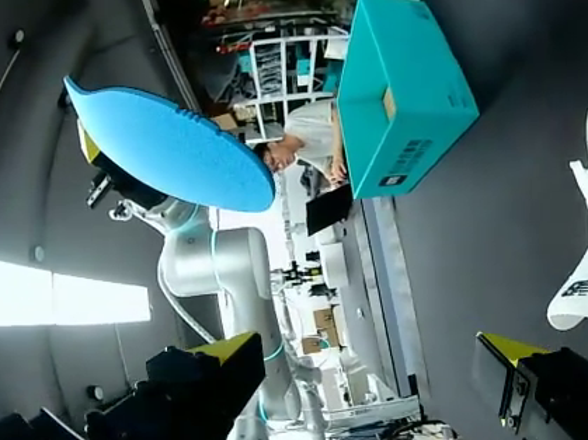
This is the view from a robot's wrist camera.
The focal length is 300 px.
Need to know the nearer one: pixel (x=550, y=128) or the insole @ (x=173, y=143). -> the insole @ (x=173, y=143)
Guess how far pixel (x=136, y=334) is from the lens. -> 335.7 centimetres
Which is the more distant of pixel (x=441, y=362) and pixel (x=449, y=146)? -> pixel (x=441, y=362)
